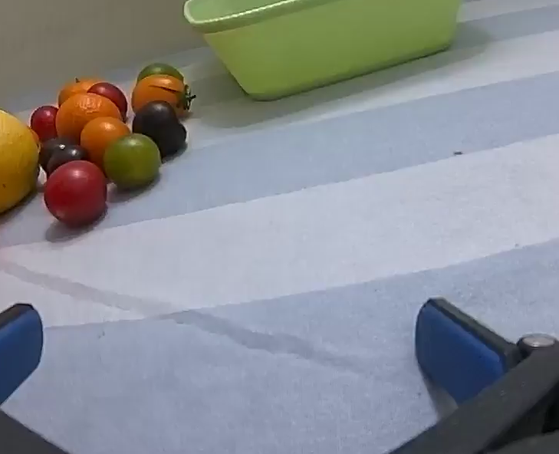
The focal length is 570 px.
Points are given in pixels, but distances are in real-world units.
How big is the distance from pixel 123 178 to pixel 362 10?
151mm

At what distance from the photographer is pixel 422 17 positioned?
0.298m

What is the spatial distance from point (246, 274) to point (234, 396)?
0.168ft

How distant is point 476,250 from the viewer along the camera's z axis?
17.4cm

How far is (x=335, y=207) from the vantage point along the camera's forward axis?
213 mm

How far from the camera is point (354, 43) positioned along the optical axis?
0.300 m

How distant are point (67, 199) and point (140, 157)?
0.132 ft

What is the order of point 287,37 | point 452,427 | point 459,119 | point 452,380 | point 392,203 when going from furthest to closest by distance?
point 287,37
point 459,119
point 392,203
point 452,380
point 452,427

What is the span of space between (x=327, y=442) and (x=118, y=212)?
0.520 ft

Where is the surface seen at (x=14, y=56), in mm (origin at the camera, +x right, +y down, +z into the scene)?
(-259, -165, 497)

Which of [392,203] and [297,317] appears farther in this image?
[392,203]

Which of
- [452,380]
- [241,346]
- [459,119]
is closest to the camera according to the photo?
[452,380]

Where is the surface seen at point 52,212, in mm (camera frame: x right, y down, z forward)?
(-103, -6, 246)

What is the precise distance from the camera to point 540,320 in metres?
0.144

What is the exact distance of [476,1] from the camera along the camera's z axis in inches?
15.41

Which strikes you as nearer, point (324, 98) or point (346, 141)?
point (346, 141)

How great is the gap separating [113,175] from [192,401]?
0.465 ft

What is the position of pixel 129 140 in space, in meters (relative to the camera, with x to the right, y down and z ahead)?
(-0.070, -0.040, 0.261)

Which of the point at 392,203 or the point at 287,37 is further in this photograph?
the point at 287,37

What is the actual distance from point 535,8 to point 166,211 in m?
0.290

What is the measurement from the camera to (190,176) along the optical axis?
10.38 inches

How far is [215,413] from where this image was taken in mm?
149

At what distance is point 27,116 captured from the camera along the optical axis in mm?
442
